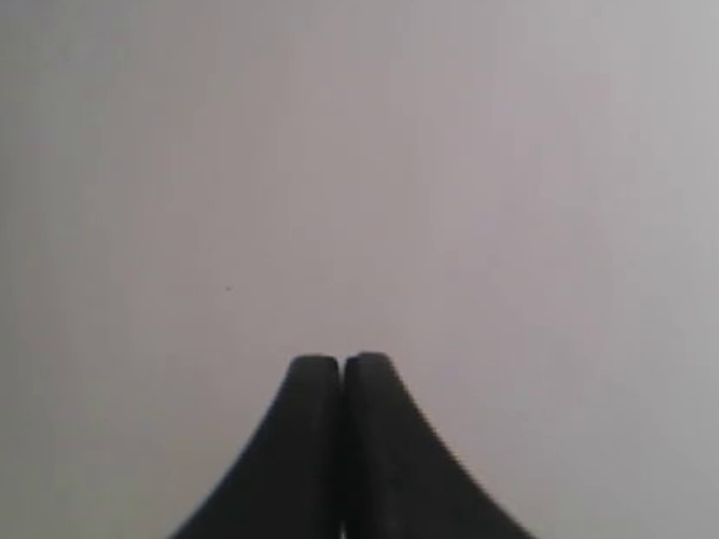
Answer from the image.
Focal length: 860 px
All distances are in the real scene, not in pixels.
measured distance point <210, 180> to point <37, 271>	7.8 in.
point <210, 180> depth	33.3 in.
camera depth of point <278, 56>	32.9 in.
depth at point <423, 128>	32.6 in.
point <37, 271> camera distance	33.9 in.
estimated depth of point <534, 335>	32.6 in.
